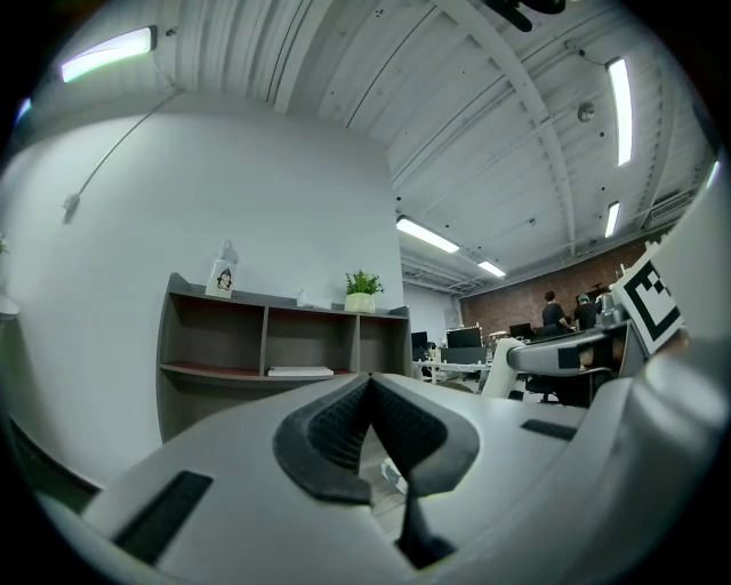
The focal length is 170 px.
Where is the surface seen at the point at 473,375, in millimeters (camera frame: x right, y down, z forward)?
(2683, 2084, 3618)

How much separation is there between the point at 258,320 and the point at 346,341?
1.083 ft

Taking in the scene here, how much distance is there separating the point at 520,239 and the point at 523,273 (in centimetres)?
176.0

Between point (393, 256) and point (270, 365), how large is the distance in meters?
0.803

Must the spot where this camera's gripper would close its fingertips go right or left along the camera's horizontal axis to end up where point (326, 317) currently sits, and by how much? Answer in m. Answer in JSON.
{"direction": "left", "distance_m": 0.151}

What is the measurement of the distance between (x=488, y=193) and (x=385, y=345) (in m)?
2.390

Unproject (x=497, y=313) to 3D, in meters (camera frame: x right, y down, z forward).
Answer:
(3.811, 0.638, 4.240)

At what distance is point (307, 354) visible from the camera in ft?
1.966

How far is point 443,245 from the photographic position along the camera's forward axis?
7.393 ft

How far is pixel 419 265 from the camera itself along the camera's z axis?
352.2 centimetres

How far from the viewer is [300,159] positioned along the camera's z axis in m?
0.818

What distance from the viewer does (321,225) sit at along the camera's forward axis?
774mm

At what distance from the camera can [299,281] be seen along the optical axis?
2.162ft

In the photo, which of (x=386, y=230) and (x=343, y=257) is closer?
(x=343, y=257)

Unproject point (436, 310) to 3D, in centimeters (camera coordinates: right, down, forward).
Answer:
(209.1, 54.6, 479.8)

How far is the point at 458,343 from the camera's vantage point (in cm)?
248.4

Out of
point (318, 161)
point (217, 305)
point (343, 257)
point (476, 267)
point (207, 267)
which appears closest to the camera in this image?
point (217, 305)

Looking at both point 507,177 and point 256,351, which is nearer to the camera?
point 256,351

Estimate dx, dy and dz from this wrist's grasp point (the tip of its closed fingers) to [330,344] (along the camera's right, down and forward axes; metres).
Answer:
(-0.144, 0.155, 0.542)

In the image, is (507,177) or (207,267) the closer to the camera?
(207,267)

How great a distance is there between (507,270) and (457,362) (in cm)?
339.4

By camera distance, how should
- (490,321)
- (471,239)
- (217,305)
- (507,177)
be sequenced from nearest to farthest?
1. (217,305)
2. (507,177)
3. (471,239)
4. (490,321)

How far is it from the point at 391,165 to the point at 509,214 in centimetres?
203.1

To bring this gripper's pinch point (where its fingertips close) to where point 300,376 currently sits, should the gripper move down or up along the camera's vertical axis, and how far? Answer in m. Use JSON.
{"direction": "down", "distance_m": 0.197}

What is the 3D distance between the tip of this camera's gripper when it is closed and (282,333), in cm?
56.3

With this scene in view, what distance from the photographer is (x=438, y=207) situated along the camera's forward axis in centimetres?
214.0

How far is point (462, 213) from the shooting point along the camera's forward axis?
7.215 ft
